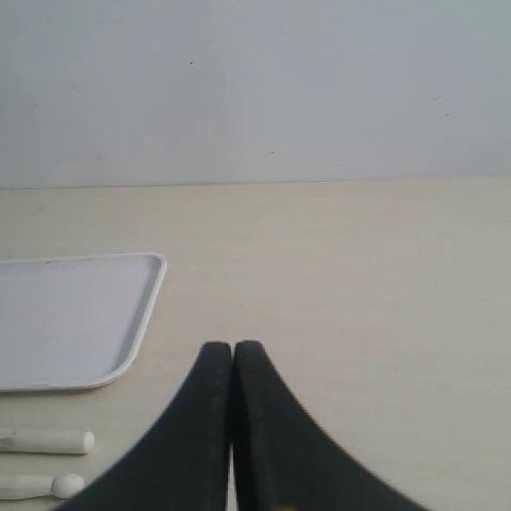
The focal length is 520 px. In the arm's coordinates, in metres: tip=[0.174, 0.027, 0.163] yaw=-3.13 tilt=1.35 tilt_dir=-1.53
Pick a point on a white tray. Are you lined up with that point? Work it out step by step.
White tray: pixel (39, 318)
Where the gripper would land if it went straight down: below the picture
Offset right in the picture ≈ -0.202 m
Offset up in the picture ≈ 0.284 m
Picture right, in the arm's axes = (cos(yaw), sin(yaw)) = (cos(-3.13), sin(-3.13)) = (-1.000, -0.012)
Picture up, in the arm's axes = (-sin(yaw), cos(yaw)) = (0.012, -1.000)
Move = offset right · picture right + offset up · picture up = -0.202 · (-1.000, -0.012) + 0.284 · (0.012, -1.000) = (0.205, -0.282) m
Goal = tip + move = (0.174, 0.027) + (0.205, -0.282) = (0.379, -0.255) m
Length of the move = √(0.205² + (-0.282)²) = 0.349 m
Lined up (within 0.02 m)? 0.349 ≥ 0.02, so no
